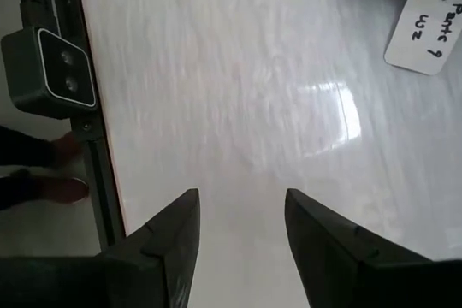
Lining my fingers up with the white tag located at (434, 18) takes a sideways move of 134 mm right.
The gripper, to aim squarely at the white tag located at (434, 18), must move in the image up.
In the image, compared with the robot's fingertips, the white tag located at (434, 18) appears higher.
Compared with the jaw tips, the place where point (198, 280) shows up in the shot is lower.
